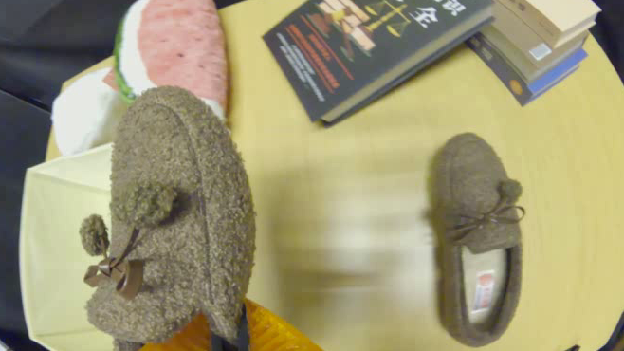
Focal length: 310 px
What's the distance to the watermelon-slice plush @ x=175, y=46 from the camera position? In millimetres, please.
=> 316 mm
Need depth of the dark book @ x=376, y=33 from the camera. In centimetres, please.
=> 30.1 cm
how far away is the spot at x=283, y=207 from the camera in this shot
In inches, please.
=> 14.1 in
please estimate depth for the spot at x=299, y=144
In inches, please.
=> 14.8 in
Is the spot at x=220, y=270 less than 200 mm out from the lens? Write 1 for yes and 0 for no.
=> 1
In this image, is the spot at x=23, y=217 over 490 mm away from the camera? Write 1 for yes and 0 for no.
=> 0
